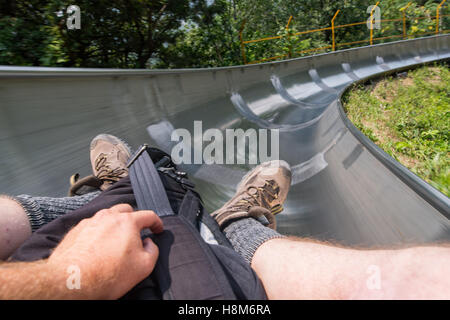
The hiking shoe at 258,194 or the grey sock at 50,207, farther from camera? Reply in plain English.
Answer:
The more distant is the hiking shoe.
